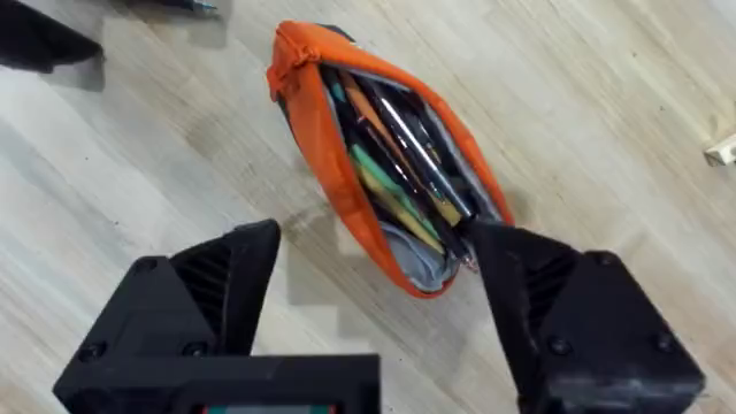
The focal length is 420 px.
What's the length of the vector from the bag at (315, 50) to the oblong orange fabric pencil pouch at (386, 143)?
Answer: 8.9 centimeters
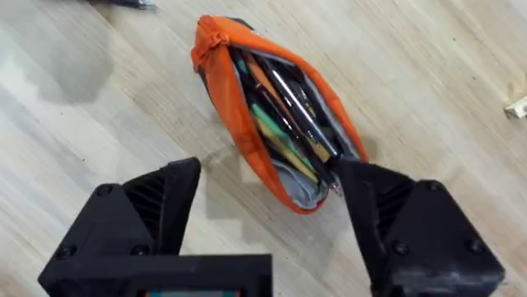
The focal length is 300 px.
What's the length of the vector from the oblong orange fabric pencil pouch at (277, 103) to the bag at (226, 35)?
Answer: 9.0 centimeters
